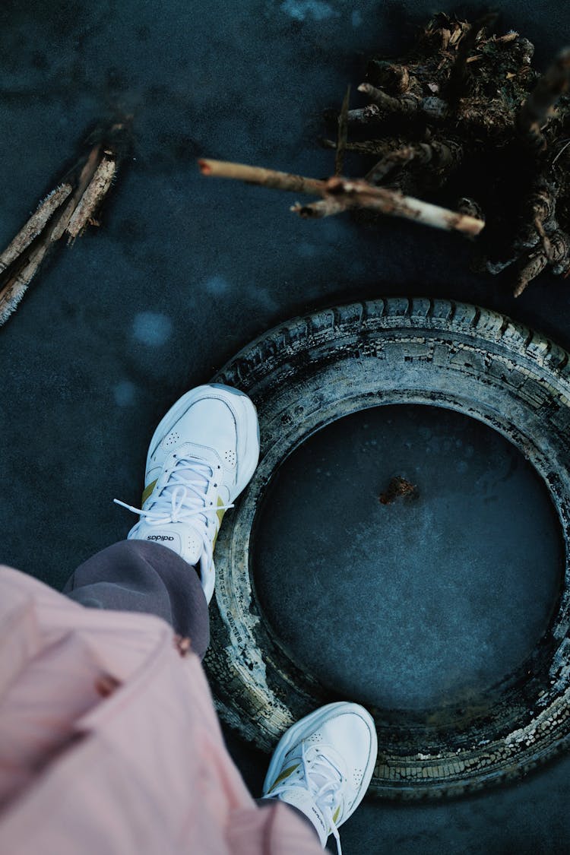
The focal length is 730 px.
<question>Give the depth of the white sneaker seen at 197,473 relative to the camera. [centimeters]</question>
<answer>85.6</answer>
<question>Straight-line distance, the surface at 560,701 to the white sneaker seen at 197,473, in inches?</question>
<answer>20.0</answer>
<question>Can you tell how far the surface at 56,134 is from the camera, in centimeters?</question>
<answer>87.4</answer>
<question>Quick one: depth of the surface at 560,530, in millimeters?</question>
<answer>875</answer>
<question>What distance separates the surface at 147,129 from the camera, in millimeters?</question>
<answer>870</answer>
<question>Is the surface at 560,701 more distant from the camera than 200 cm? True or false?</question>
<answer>False</answer>
